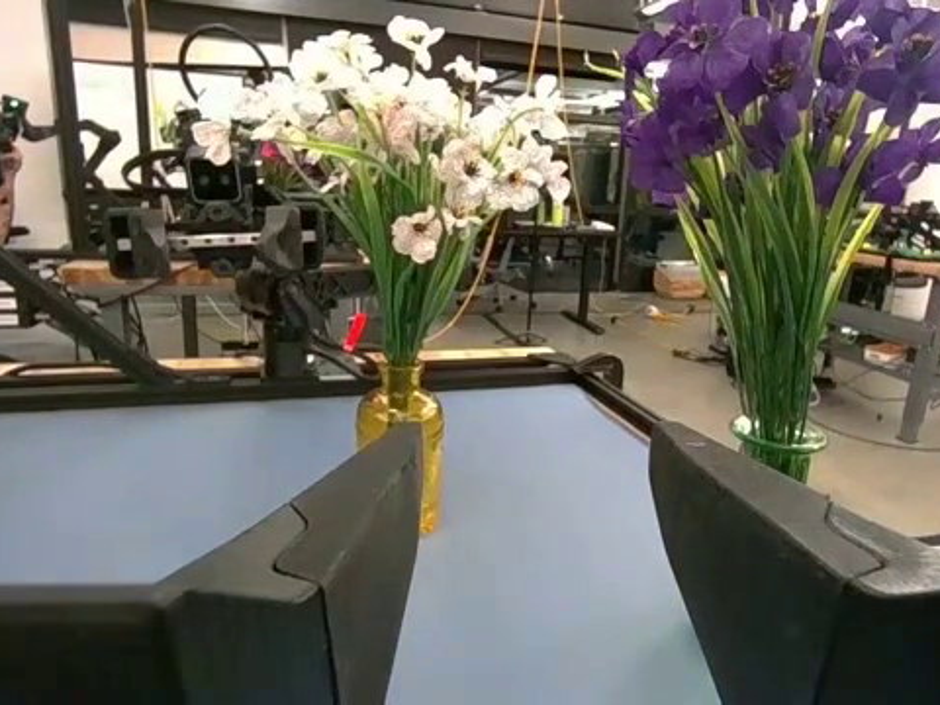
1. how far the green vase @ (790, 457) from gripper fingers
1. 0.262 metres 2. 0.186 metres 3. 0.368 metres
1. 0.262 metres
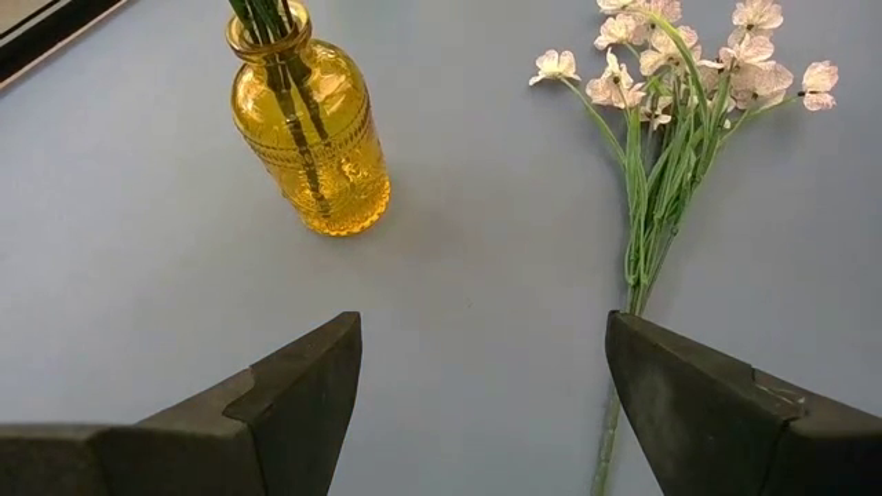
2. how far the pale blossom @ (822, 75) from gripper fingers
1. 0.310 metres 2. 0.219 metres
1. 0.310 metres
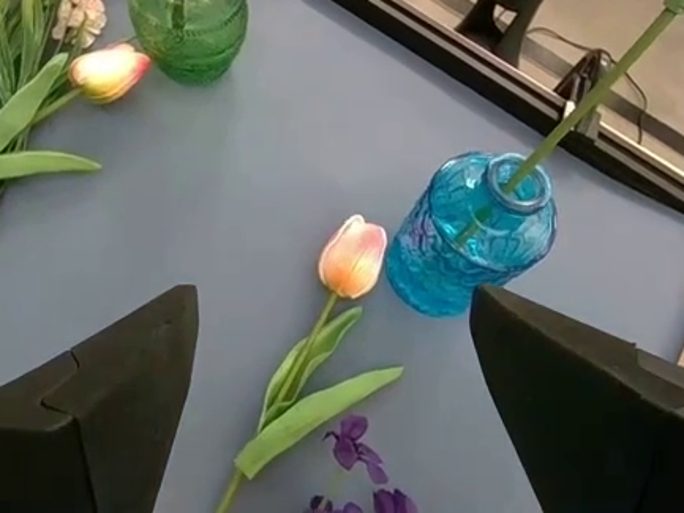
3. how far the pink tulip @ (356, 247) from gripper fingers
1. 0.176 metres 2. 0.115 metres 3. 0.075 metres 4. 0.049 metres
1. 0.176 metres
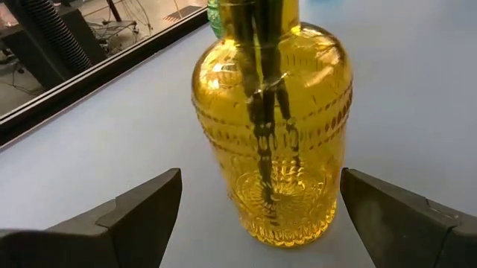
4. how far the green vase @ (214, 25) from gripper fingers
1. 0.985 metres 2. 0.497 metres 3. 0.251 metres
3. 0.251 metres
